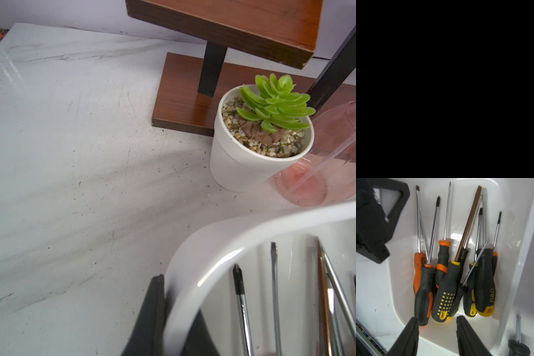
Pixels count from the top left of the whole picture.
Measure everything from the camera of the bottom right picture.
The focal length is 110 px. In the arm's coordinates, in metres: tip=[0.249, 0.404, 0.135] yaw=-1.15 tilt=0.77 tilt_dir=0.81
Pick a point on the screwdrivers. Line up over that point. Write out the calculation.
Screwdrivers: pixel (444, 292)
Spot straight below the gripper: (455, 308)
Gap right in the image ≈ -0.012 m
Gap up in the image ≈ 0.024 m
Image right, in the arm's axes = (cos(yaw), sin(yaw)) = (cos(-1.15), sin(-1.15)) = (0.408, -0.913)
Image up, in the arm's axes = (-sin(yaw), cos(yaw)) = (0.913, 0.408)
Move = gap right × image right + gap up × image up = -0.012 × (0.408, -0.913) + 0.024 × (0.913, 0.408) = (0.017, 0.021) m
Target = tip + move = (0.249, 0.404) + (0.017, 0.021) = (0.266, 0.425) m
Length of the move = √(0.017² + 0.021²) = 0.027 m
Lined up already (within 0.02 m)? 0.027 ≥ 0.02, so no
